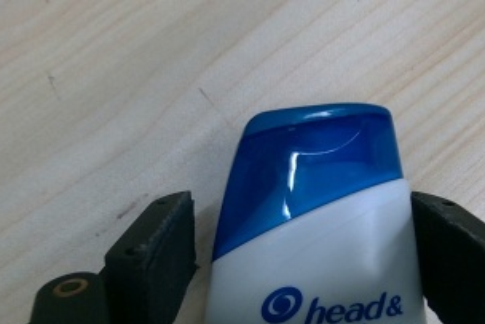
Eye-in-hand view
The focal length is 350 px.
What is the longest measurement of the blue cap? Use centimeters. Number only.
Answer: 4.6
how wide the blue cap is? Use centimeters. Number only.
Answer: 2.7
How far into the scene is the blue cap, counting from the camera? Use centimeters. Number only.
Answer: 8.3
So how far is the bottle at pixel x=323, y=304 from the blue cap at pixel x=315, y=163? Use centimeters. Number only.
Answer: 3.2
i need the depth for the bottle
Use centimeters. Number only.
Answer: 7.7
